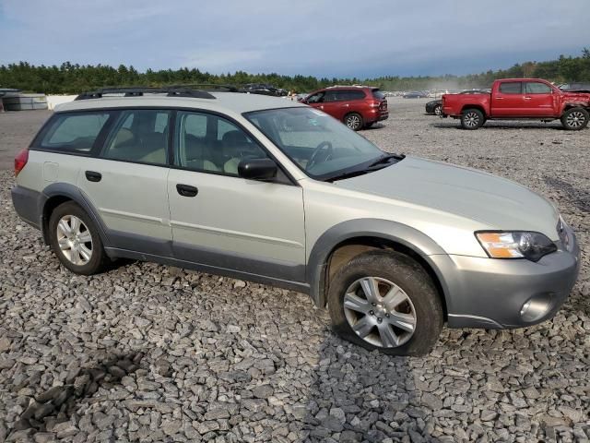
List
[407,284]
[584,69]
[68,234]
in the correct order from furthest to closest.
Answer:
[584,69] → [68,234] → [407,284]

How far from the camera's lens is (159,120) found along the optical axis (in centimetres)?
406

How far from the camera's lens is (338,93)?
63.0 feet

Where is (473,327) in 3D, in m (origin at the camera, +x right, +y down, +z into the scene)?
(1.11, 0.65, 3.01)

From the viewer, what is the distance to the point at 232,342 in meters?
3.47

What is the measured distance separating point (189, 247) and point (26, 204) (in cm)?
208

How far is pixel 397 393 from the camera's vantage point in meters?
2.87

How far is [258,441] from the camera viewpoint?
251cm

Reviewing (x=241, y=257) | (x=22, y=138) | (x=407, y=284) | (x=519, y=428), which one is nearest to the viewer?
(x=519, y=428)

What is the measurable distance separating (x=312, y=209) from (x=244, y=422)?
4.56 feet

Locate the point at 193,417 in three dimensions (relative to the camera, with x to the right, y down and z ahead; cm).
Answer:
(-57, 109, 270)

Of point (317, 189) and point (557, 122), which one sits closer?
point (317, 189)

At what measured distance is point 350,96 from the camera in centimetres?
1905

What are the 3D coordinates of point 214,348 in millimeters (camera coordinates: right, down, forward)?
(-567, 890, 3408)

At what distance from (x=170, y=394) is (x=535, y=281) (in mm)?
2264

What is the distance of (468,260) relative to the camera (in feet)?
9.38

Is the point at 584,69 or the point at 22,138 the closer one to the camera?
the point at 22,138

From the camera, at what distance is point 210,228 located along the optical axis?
3709mm

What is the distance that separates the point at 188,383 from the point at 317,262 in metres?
1.14

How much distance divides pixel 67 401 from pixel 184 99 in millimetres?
2423

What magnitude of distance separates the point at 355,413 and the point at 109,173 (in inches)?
111

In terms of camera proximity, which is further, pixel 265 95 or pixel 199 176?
pixel 265 95

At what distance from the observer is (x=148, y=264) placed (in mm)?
4980
